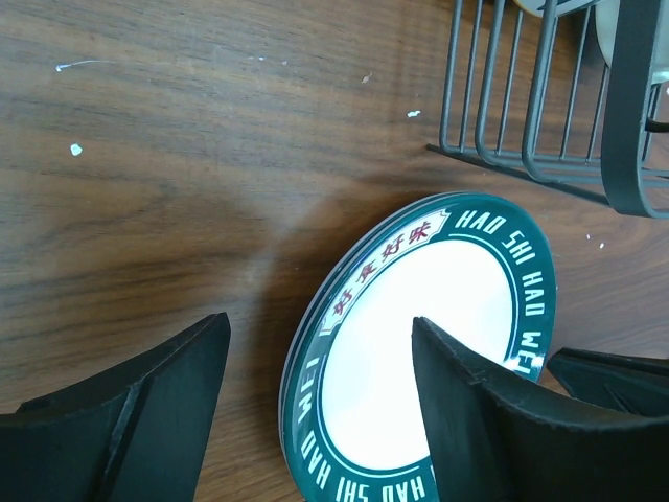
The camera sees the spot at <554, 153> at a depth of 28 centimetres.
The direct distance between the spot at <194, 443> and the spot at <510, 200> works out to 23 centimetres.
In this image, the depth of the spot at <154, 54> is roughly 14 centimetres.
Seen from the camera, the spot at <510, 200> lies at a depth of 27 centimetres.
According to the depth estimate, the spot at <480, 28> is 22 centimetres from the camera.
